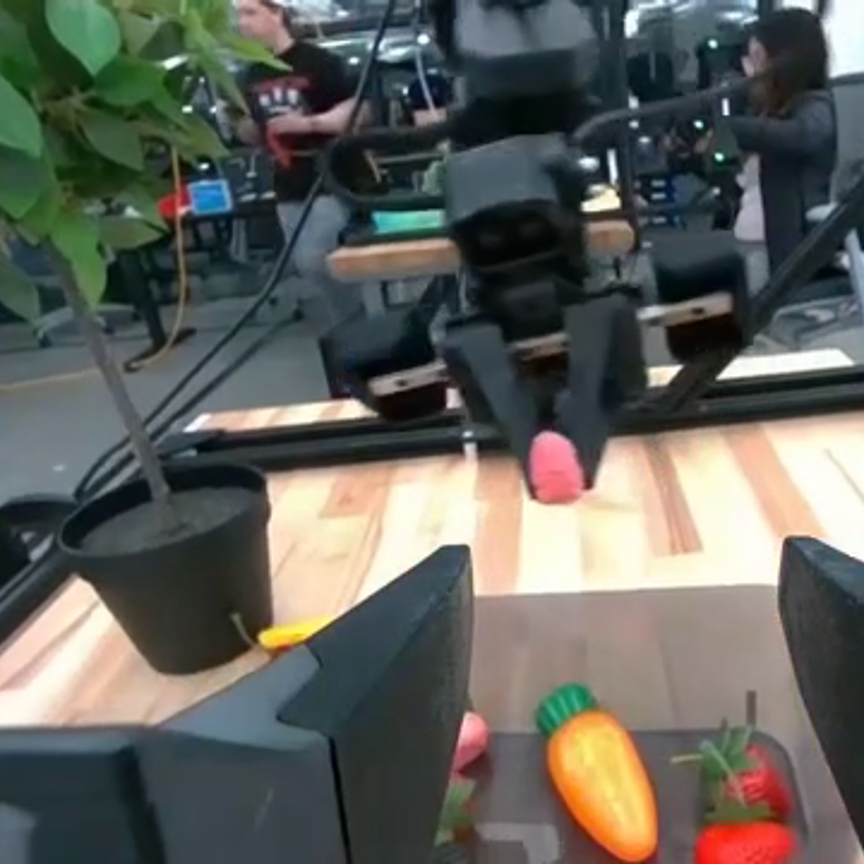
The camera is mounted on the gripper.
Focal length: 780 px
gripper advance to level with the orange carrot seen at (596, 774):
17 cm
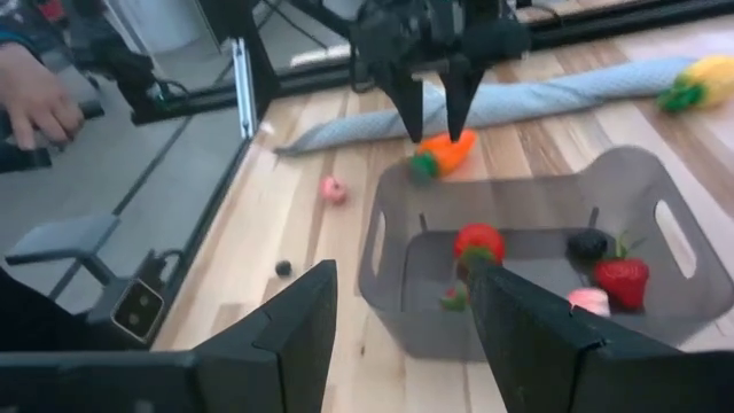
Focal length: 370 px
gripper advance to level with the tupperware seen at (517, 248):
19 cm
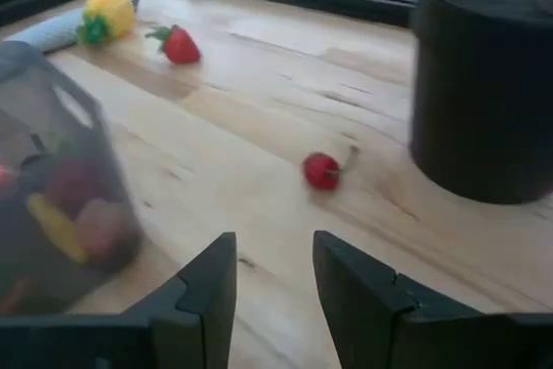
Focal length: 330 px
gripper advance to level with the small red berry seen at (322, 170):
9 cm
